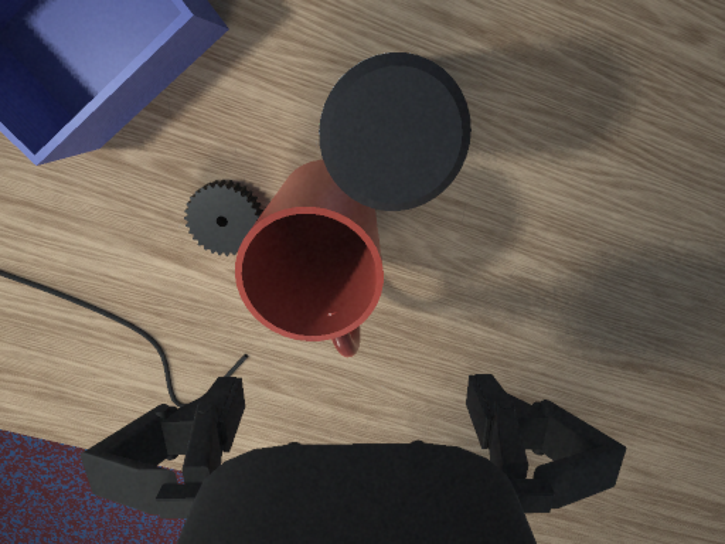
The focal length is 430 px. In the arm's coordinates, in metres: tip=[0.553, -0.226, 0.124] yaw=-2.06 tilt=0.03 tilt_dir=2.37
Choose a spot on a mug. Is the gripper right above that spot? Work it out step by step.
Mug: pixel (312, 262)
Spot straight below the gripper: (356, 256)
Offset right in the image ≈ -0.029 m
Offset up in the image ≈ 0.007 m
Image right, in the arm's axes = (cos(yaw), sin(yaw)) = (cos(-2.06), sin(-2.06)) = (-0.470, -0.883)
Image up, in the arm's axes = (-sin(yaw), cos(yaw)) = (0.883, -0.470)
Move = offset right × image right + offset up × image up = -0.029 × (-0.470, -0.883) + 0.007 × (0.883, -0.470) = (0.020, 0.022) m
Goal = tip + move = (0.553, -0.226) + (0.020, 0.022) = (0.573, -0.204) m
Length of the move = √(0.020² + 0.022²) = 0.030 m
Lined up (within 0.02 m)? 0.030 ≥ 0.02, so no
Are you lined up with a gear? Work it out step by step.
Gear: pixel (218, 206)
Spot straight below the gripper: (356, 256)
Offset right in the image ≈ -0.088 m
Offset up in the image ≈ 0.042 m
Image right, in the arm's axes = (cos(yaw), sin(yaw)) = (cos(-2.06), sin(-2.06)) = (-0.470, -0.883)
Image up, in the arm's axes = (-sin(yaw), cos(yaw)) = (0.883, -0.470)
Move = offset right × image right + offset up × image up = -0.088 × (-0.470, -0.883) + 0.042 × (0.883, -0.470) = (0.078, 0.058) m
Goal = tip + move = (0.553, -0.226) + (0.078, 0.058) = (0.631, -0.168) m
Length of the move = √(0.078² + 0.058²) = 0.097 m
Lined up (within 0.02 m)? 0.097 ≥ 0.02, so no
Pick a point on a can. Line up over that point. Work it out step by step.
Can: pixel (394, 131)
Spot straight below the gripper: (356, 256)
Offset right in the image ≈ 0.014 m
Offset up in the image ≈ 0.100 m
Image right, in the arm's axes = (cos(yaw), sin(yaw)) = (cos(-2.06), sin(-2.06)) = (-0.470, -0.883)
Image up, in the arm's axes = (-sin(yaw), cos(yaw)) = (0.883, -0.470)
Move = offset right × image right + offset up × image up = 0.014 × (-0.470, -0.883) + 0.100 × (0.883, -0.470) = (0.082, -0.059) m
Goal = tip + move = (0.553, -0.226) + (0.082, -0.059) = (0.635, -0.285) m
Length of the move = √(0.082² + (-0.059)²) = 0.101 m
Lined up before the move (within 0.02 m)? 0.101 ≥ 0.02, so no
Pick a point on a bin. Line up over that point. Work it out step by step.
Bin: pixel (84, 58)
Spot straight below the gripper: (356, 256)
Offset right in the image ≈ -0.158 m
Offset up in the image ≈ 0.127 m
Image right, in the arm's axes = (cos(yaw), sin(yaw)) = (cos(-2.06), sin(-2.06)) = (-0.470, -0.883)
Image up, in the arm's axes = (-sin(yaw), cos(yaw)) = (0.883, -0.470)
Move = offset right × image right + offset up × image up = -0.158 × (-0.470, -0.883) + 0.127 × (0.883, -0.470) = (0.186, 0.080) m
Goal = tip + move = (0.553, -0.226) + (0.186, 0.080) = (0.739, -0.146) m
Length of the move = √(0.186² + 0.080²) = 0.202 m
Lined up before the move (within 0.02 m)? 0.202 ≥ 0.02, so no
